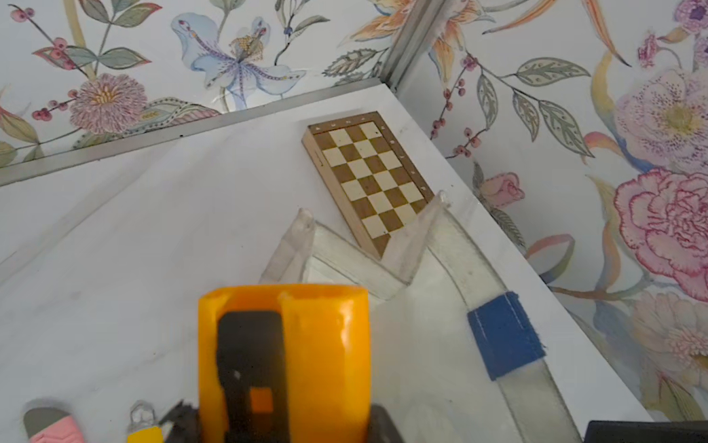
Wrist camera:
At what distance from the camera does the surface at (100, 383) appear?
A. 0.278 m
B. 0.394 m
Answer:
B.
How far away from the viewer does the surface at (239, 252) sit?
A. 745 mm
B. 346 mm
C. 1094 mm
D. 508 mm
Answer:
D.
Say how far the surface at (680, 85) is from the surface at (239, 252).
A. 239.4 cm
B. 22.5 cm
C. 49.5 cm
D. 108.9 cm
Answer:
C.
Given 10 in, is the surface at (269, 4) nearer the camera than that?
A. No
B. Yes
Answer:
A.
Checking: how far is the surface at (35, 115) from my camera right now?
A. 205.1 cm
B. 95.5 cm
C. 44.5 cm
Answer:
C.
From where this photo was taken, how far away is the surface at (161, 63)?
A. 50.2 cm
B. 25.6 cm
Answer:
A.
